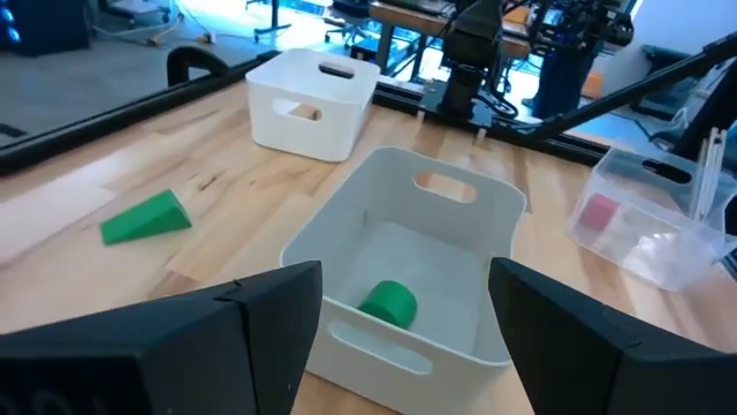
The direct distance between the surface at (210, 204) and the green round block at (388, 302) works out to 0.204 metres.
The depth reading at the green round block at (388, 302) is 0.272 metres.
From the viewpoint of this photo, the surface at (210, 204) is 0.361 metres away.
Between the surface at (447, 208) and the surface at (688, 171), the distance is 0.371 metres.
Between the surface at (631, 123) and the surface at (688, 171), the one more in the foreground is the surface at (688, 171).
